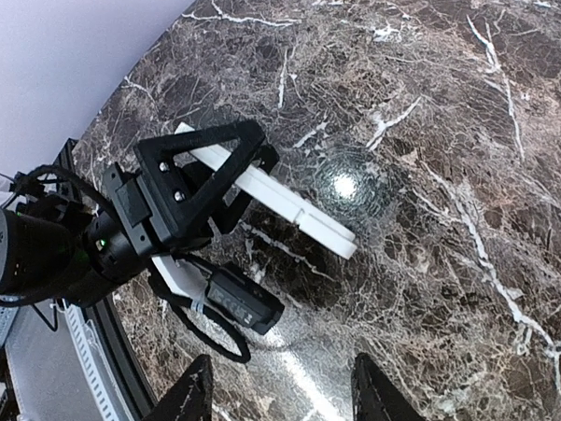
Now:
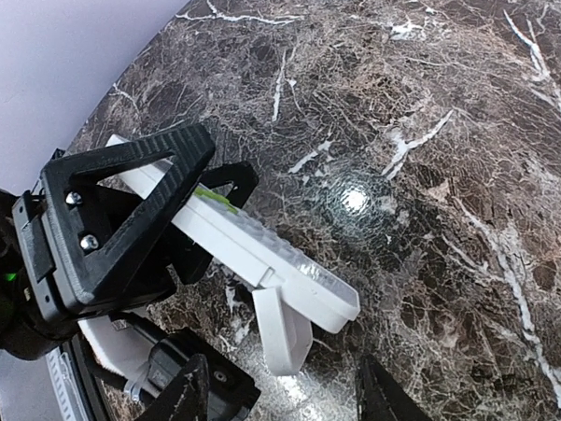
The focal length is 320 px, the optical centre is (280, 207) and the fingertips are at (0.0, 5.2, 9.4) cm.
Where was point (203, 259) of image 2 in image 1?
[235, 214]
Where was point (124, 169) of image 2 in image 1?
[196, 147]
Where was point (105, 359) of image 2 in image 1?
[175, 286]
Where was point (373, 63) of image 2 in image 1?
[359, 60]
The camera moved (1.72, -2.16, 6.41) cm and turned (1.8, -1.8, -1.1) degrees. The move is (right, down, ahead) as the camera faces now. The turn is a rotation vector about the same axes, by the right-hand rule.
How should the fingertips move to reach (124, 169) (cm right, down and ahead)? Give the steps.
Same point in image 1: (196, 147)
Lens distortion: too large to triangulate
Estimated depth ≈ 12.3 cm
Right of the camera ≈ -6.6 cm
Down from the camera ≈ -1.6 cm
Offset = (right, down, depth) − fingertips = (-6.6, -1.6, 12.3) − (0.0, 5.2, 9.4) = (-6.6, -6.8, 2.9) cm
Between the fingers? no
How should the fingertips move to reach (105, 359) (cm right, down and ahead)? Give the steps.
Same point in image 1: (175, 286)
Lens distortion: too large to triangulate
Estimated depth ≈ 12.5 cm
Right of the camera ≈ -8.3 cm
Down from the camera ≈ 7.3 cm
Offset = (right, down, depth) − fingertips = (-8.3, 7.3, 12.5) − (0.0, 5.2, 9.4) = (-8.3, 2.1, 3.1) cm
Between the fingers? no
